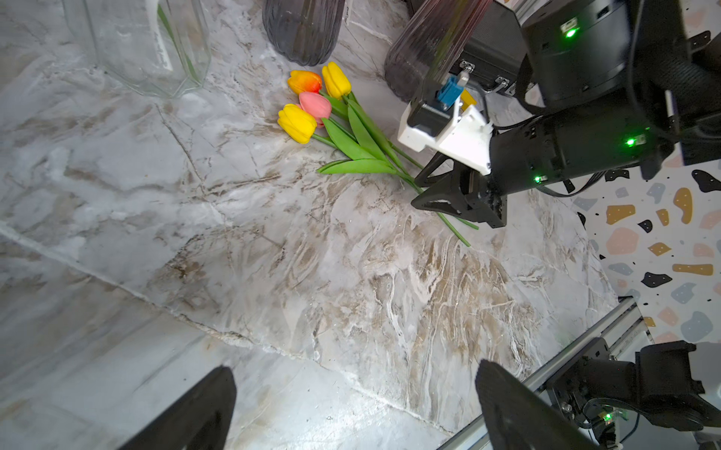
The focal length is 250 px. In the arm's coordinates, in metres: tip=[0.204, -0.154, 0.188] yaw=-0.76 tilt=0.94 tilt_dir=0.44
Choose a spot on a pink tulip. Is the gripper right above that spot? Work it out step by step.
Pink tulip: pixel (314, 104)
Spot straight below the gripper: (275, 356)
Gap right in the picture ≈ 0.009 m
Gap up in the picture ≈ 0.261 m
Picture right, in the arm's axes = (cos(yaw), sin(yaw)) = (cos(-0.76), sin(-0.76)) = (0.725, -0.689)
Picture up, in the arm's axes = (-sin(yaw), cos(yaw)) = (0.689, 0.725)
Move = gap right * picture right + gap up * picture up = 0.009 * (0.725, -0.689) + 0.261 * (0.689, 0.725) = (0.186, 0.183) m
New position = tip + move = (0.204, -0.154) + (0.186, 0.183) = (0.390, 0.029) m
Length of the move = sqrt(0.186^2 + 0.183^2) = 0.261 m
Lined up (within 0.02 m)? 0.261 >= 0.02, so no
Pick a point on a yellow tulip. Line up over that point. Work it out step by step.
Yellow tulip: pixel (299, 124)
Spot straight below the gripper: (275, 356)
Gap right in the picture ≈ -0.005 m, after correcting for the viewing angle (in raw pixels, the point is right of the landing spot)
Gap up in the picture ≈ 0.234 m
Picture right, in the arm's axes = (cos(yaw), sin(yaw)) = (cos(-0.76), sin(-0.76)) = (0.725, -0.689)
Picture up, in the arm's axes = (-sin(yaw), cos(yaw)) = (0.689, 0.725)
Move = gap right * picture right + gap up * picture up = -0.005 * (0.725, -0.689) + 0.234 * (0.689, 0.725) = (0.158, 0.173) m
New position = tip + move = (0.204, -0.154) + (0.158, 0.173) = (0.362, 0.019) m
Length of the move = sqrt(0.158^2 + 0.173^2) = 0.234 m
Lined up to begin with (within 0.02 m)? 0.234 >= 0.02, so no
